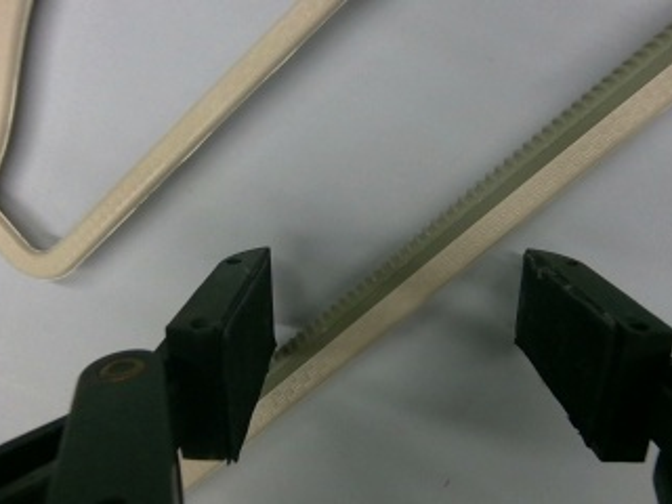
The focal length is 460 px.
What is the depth value of the notched bar at column 502, row 198? In centimeters, please. Format: JSON
Answer:
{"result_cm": 10.0}
What's the camera depth reading for the spot at column 448, row 389? In centimeters, please. Format: JSON
Answer:
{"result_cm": 11.0}
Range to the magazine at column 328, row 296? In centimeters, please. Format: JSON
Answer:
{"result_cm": null}
